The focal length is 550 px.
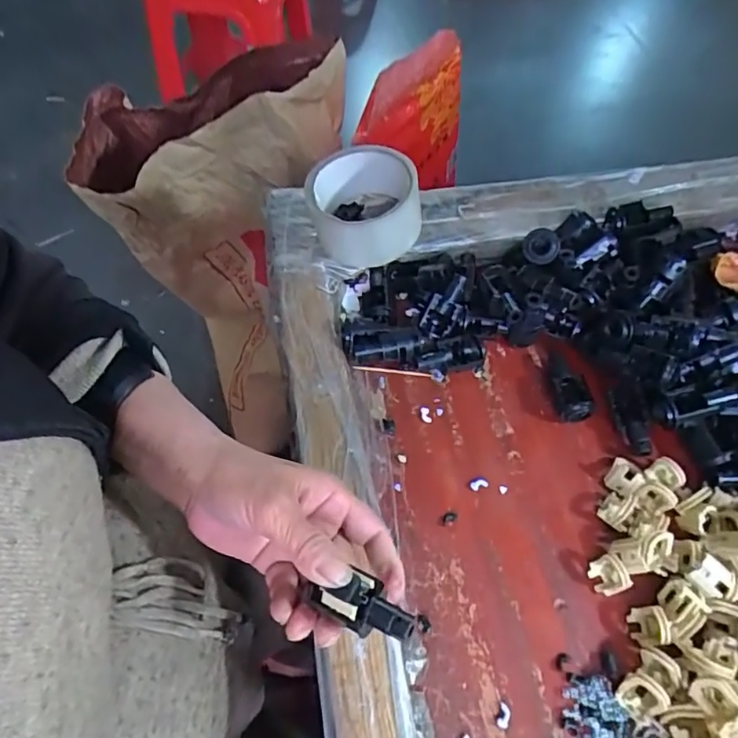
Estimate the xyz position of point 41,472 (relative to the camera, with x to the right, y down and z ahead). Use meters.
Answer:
(-0.121, 0.038, 0.203)

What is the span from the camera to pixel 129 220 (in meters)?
0.721

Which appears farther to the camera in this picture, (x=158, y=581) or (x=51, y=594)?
(x=158, y=581)

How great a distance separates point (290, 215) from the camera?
0.482 metres

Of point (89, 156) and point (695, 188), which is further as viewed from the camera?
point (89, 156)

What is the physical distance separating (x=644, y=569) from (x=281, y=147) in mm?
608

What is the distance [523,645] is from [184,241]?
68.8cm

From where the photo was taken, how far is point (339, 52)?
63.3 cm

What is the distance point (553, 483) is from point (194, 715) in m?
0.265

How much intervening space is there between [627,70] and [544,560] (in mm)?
2644

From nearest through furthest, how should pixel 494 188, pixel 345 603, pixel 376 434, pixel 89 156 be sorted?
pixel 345 603 → pixel 376 434 → pixel 494 188 → pixel 89 156

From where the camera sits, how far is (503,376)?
433mm

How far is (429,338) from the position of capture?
16.76 inches

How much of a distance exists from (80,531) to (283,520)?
0.087m

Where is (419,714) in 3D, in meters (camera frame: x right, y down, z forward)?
(0.029, 0.196, 0.311)

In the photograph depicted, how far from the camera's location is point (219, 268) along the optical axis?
0.927 m

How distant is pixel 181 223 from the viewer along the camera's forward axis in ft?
2.420

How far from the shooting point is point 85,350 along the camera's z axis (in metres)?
0.308

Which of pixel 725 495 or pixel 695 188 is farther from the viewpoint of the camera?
pixel 695 188

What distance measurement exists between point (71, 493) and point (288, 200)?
13.33 inches

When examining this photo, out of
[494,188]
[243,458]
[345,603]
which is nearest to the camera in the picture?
[345,603]

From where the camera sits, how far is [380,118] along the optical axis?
2.436 feet

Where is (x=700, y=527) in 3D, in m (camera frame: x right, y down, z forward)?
(0.218, 0.105, 0.361)
